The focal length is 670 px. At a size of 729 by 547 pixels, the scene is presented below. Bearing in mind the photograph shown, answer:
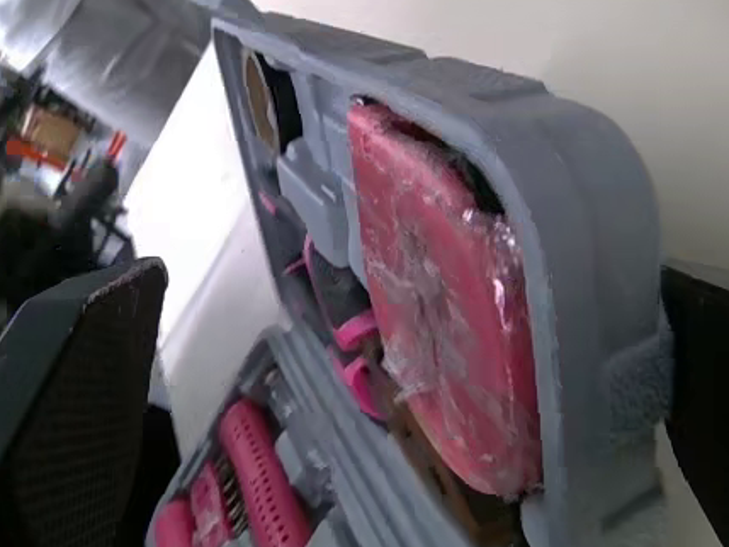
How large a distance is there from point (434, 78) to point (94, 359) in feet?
0.183

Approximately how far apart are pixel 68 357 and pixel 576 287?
5.2 cm

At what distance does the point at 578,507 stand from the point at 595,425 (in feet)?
0.040

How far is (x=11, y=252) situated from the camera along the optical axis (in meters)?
0.302

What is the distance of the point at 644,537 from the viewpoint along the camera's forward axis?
90 mm

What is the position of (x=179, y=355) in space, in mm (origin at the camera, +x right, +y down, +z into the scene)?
(-118, 52, 419)

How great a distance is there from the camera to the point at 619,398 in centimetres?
7.9

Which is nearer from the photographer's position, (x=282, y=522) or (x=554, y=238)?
(x=554, y=238)

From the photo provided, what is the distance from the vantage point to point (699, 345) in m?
0.078

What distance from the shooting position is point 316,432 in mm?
228

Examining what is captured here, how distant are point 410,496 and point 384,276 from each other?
0.251 ft

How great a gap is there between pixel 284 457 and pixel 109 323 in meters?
0.183

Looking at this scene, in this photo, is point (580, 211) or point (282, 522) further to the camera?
point (282, 522)

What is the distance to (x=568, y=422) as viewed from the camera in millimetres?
78

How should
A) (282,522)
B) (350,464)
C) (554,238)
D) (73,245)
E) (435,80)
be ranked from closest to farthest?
(554,238) < (435,80) < (350,464) < (282,522) < (73,245)

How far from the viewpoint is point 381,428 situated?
0.631ft

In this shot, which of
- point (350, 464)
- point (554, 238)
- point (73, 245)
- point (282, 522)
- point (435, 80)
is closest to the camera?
point (554, 238)

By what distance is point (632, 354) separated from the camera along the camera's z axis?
7.7 cm

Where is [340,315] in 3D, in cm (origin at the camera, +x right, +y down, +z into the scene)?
(-0.7, 1.2, 19.6)

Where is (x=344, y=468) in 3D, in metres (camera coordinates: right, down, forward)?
(-0.007, 0.059, 0.205)

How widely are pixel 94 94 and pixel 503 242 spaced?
103.0 centimetres

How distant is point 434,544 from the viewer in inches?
6.26
